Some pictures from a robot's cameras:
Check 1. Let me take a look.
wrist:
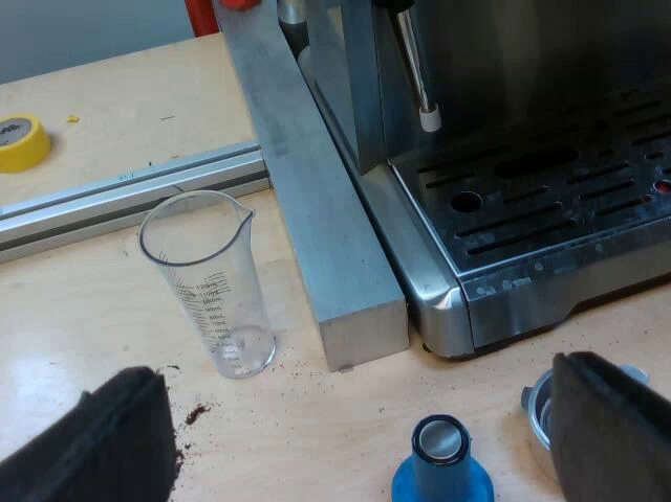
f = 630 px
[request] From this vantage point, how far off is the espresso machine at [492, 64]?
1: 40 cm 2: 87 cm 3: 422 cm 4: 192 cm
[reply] 1
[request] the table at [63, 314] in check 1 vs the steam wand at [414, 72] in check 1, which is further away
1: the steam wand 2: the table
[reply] 2
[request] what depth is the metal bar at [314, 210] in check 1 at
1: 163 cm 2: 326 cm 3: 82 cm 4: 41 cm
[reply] 4
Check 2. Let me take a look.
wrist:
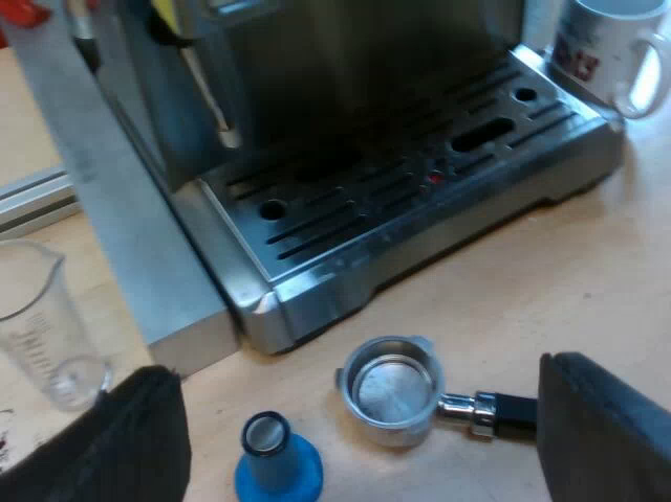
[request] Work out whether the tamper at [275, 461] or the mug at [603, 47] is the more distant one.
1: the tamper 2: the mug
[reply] 2
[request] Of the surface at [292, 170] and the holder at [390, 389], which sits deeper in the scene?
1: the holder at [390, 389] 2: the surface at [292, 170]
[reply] 2
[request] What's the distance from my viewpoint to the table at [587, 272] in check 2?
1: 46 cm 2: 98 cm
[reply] 1
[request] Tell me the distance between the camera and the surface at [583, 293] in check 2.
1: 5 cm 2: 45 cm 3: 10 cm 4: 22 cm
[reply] 2
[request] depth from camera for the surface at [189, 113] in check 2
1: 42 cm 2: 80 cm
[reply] 1
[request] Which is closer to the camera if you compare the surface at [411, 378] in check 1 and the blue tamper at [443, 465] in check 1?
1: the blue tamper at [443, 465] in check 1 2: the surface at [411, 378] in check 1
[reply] 1
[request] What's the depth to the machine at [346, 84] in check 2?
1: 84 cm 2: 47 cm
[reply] 2
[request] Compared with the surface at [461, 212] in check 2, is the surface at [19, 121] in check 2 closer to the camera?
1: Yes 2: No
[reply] 2
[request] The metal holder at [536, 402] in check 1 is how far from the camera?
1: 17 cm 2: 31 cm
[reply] 2
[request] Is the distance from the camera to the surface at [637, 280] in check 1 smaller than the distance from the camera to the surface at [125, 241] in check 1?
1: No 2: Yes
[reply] 2
